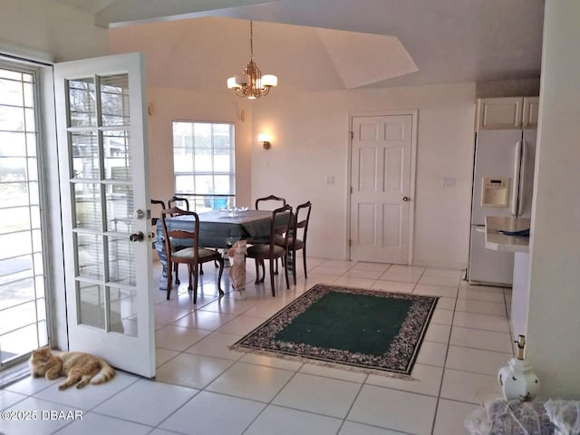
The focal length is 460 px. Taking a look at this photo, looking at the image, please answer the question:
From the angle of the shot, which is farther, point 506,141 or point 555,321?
point 506,141

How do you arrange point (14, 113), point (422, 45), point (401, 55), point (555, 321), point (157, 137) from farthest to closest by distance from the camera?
point (157, 137) → point (401, 55) → point (422, 45) → point (14, 113) → point (555, 321)

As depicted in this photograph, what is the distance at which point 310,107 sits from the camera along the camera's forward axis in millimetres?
6457

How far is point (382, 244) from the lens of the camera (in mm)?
6254

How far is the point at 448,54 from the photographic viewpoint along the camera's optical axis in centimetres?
445

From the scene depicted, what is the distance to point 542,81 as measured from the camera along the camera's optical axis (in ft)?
7.61

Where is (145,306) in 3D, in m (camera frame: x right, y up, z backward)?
(-0.86, -0.53, -2.71)

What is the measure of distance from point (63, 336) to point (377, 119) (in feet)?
14.9

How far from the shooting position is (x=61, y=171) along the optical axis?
2.96 meters

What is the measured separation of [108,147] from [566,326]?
2.75 meters

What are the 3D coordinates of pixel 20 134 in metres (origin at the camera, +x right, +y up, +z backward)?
(-1.74, 0.53, -2.94)

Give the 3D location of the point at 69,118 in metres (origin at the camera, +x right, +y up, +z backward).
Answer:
(-1.40, 0.63, -2.89)

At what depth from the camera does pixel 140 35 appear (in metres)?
5.23

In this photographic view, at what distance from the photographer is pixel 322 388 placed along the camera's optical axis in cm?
275

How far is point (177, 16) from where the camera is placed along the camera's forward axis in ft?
9.98

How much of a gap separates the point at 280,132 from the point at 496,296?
3.65 m

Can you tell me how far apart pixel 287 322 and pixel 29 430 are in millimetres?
2052

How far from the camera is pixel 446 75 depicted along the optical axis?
5.26 m

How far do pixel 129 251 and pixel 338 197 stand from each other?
158 inches

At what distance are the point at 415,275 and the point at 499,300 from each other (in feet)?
3.74

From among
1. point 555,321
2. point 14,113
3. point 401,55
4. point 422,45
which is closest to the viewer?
point 555,321

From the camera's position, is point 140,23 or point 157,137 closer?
point 140,23
